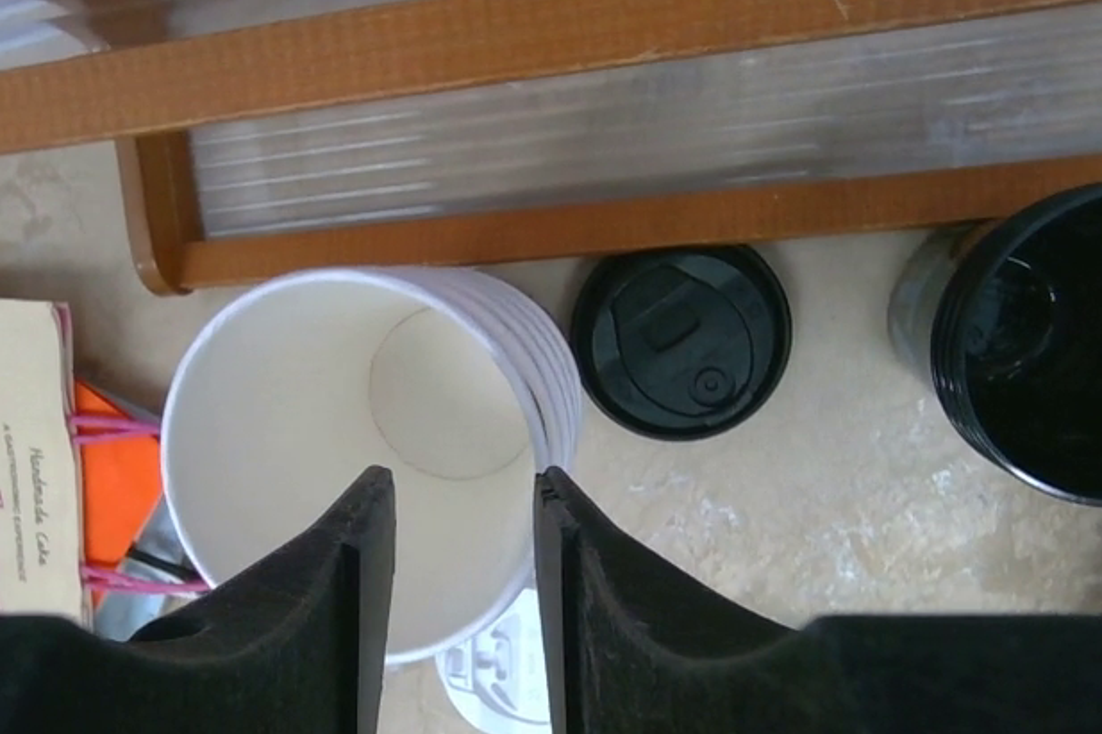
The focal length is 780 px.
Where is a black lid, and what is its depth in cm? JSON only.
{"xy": [681, 315], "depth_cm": 30.7}
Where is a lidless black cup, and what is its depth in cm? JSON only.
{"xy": [1054, 300], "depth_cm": 28.4}
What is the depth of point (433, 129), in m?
0.333
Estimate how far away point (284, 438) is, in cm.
20.7
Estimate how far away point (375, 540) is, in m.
0.116
